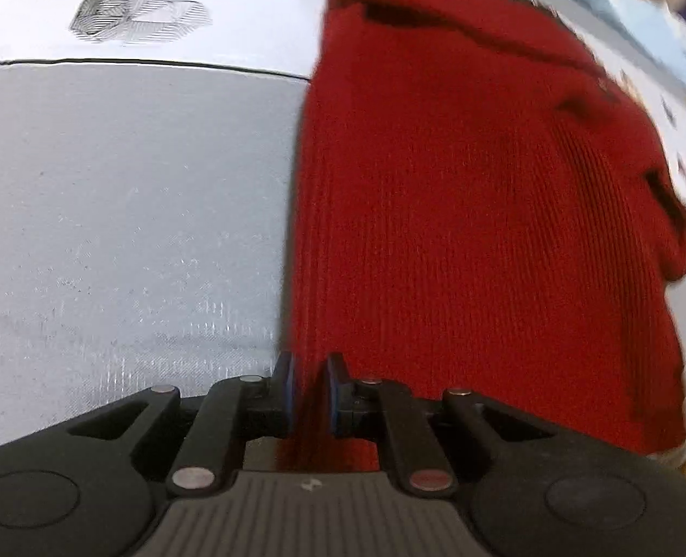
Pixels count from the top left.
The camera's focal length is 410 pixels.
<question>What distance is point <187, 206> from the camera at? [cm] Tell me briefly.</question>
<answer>It's about 26.5 centimetres away.</answer>
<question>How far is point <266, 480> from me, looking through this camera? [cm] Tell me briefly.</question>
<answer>It's 6.2 centimetres away.</answer>
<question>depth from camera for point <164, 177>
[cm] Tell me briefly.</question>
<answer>Estimated at 26.4 centimetres.</answer>
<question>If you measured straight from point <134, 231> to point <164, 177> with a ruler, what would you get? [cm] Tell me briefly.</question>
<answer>4.6 centimetres</answer>
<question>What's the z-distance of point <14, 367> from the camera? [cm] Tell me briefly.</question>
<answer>It's about 19.6 centimetres away.</answer>
